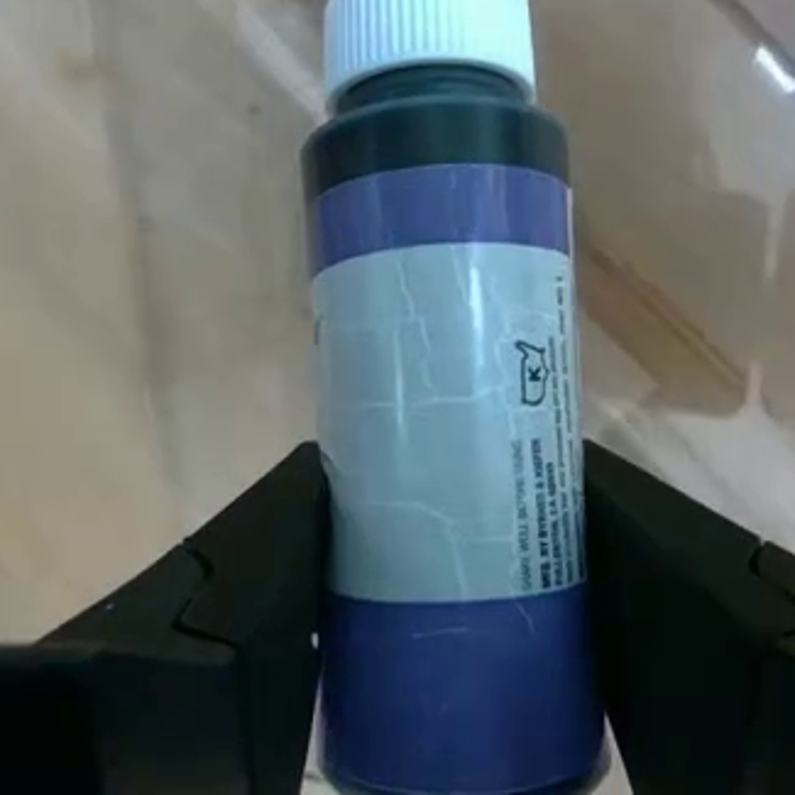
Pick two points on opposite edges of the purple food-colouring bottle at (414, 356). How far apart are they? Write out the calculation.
Physical span ~ 3.0 cm
Endpoints: (316, 360), (575, 351)
Span in the image = sqrt((575 - 316)**2 + (360 - 351)**2) = 259 px
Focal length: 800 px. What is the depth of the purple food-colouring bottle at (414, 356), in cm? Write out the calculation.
Depth = focal length * physical span / span in the image = 800 * 3.0 / 259 = 9.3 cm
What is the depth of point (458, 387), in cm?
8.7
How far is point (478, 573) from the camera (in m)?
0.09
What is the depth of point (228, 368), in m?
0.15
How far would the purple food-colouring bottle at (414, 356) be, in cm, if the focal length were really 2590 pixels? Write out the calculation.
Depth = focal length * physical span / span in the image = 2590 * 3.0 / 259 = 30.0 cm
